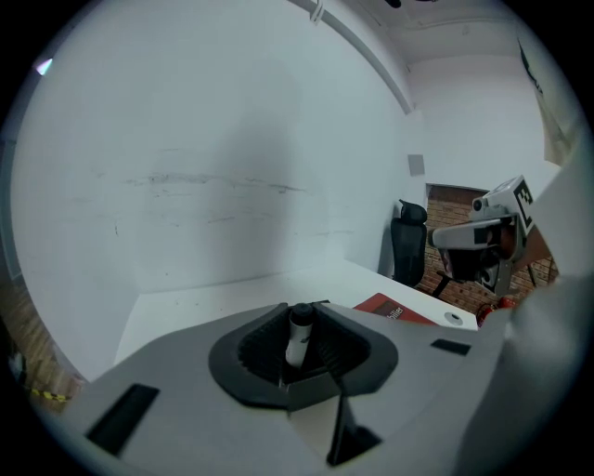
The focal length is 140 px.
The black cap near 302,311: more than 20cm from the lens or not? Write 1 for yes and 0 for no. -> 0
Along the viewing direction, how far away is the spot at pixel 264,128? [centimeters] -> 33.2cm.
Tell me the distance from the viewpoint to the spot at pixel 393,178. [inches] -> 33.6in.
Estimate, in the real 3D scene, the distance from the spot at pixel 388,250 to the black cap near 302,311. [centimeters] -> 121.8cm.
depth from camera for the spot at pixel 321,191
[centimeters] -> 49.9cm.
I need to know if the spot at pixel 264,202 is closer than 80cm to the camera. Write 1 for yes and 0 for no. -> 1
